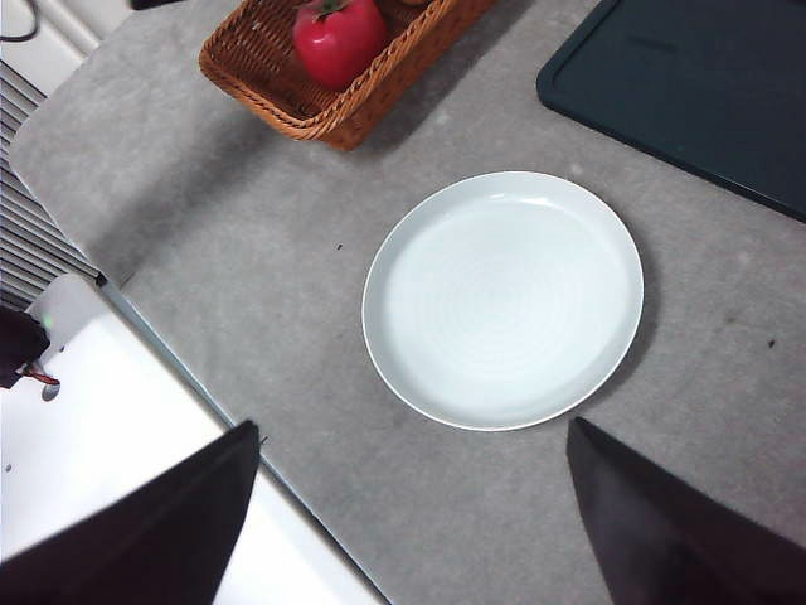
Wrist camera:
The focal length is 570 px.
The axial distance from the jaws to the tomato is 389 millimetres.
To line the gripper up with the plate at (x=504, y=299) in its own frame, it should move 61 millimetres right and 65 millimetres down.
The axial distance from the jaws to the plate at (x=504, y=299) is 252 millimetres.
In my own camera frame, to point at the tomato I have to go up.
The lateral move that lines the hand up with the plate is 61 millimetres right.
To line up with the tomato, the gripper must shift left.
